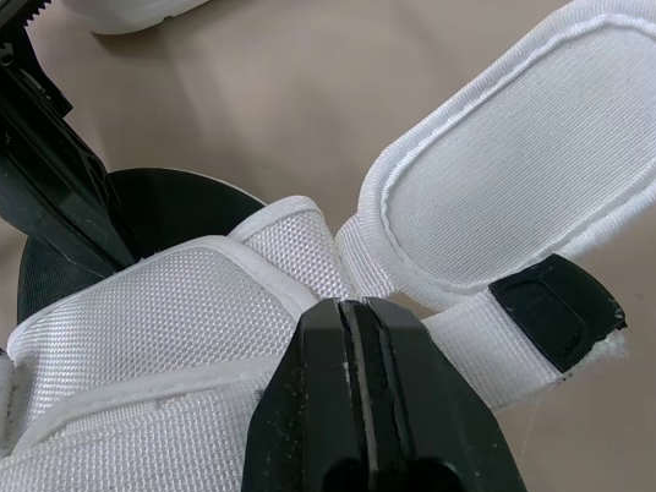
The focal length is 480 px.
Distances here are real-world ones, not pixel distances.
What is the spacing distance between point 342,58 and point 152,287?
0.491 feet

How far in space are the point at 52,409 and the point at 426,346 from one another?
0.083 m

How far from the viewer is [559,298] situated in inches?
3.51

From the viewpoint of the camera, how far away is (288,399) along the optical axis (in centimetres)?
6.3

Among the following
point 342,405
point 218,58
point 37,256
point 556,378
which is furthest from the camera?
point 218,58

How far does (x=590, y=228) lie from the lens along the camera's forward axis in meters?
0.102

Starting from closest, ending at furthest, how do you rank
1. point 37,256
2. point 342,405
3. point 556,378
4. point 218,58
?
point 342,405 → point 556,378 → point 37,256 → point 218,58

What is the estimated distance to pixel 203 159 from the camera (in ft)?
0.657

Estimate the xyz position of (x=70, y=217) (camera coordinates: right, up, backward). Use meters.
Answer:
(-0.075, 0.008, -0.136)

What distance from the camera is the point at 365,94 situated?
0.700 ft

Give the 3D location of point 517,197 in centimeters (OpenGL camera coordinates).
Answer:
(4.1, 1.0, -10.4)

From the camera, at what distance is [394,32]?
0.229 m

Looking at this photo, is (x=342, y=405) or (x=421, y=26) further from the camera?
(x=421, y=26)

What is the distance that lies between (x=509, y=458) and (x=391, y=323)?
2.7cm

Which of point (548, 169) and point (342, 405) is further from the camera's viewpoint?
point (548, 169)

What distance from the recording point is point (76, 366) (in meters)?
0.111

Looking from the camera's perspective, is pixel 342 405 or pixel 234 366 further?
pixel 234 366

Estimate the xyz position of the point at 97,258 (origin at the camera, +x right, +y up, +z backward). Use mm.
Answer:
(-69, -4, -140)

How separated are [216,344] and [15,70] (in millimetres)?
112

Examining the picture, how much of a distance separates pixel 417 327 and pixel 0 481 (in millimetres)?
75

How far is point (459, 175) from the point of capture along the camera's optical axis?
0.352 feet

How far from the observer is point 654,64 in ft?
0.332

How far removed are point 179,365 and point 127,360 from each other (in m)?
0.014
